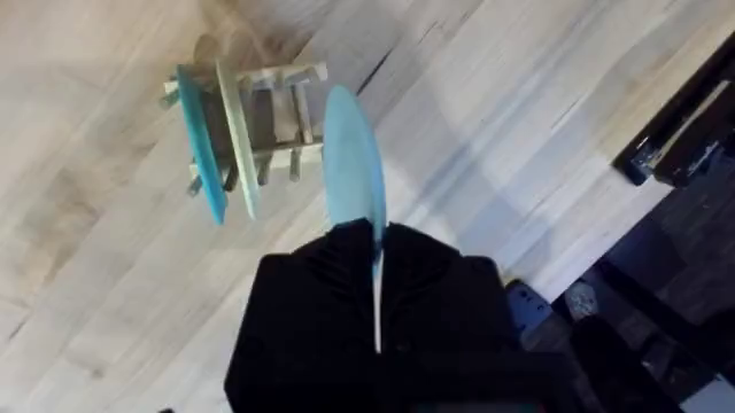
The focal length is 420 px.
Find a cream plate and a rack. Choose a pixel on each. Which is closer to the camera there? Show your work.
Cream plate: at (236, 137), depth ≈ 24.5 cm
Rack: at (276, 126), depth ≈ 36.5 cm
Comparison: 24.5 < 36.5
Closer: cream plate
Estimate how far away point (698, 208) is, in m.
1.732
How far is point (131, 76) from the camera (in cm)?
33.0
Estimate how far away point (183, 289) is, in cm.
41.0
